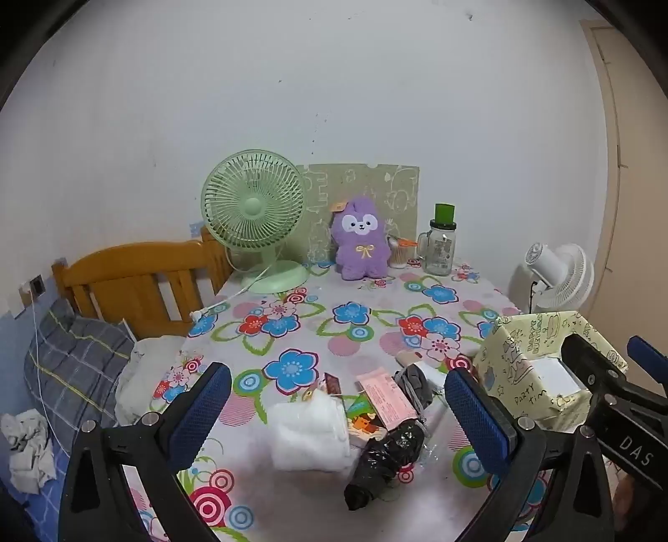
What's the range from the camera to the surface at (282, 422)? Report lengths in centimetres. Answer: 22.1cm
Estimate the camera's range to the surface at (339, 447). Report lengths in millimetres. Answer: 199mm
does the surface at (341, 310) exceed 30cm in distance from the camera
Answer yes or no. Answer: yes
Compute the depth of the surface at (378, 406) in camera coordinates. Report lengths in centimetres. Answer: 26.7cm
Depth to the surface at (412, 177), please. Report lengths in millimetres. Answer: 664mm
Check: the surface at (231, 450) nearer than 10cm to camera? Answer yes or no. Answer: no
